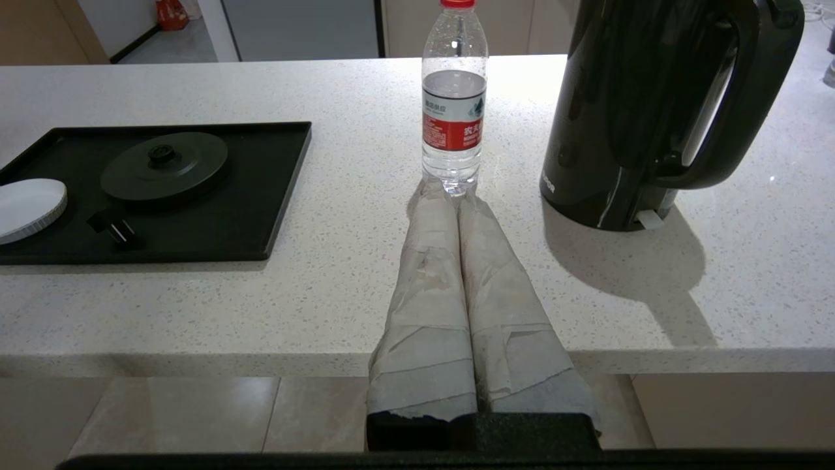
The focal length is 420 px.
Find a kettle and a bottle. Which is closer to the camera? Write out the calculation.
Kettle: at (676, 67), depth ≈ 29.8 cm
Bottle: at (456, 43), depth ≈ 35.5 cm
Comparison: 29.8 < 35.5
Closer: kettle
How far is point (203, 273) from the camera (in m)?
0.386
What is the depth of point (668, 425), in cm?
95.9
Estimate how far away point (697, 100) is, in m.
0.315
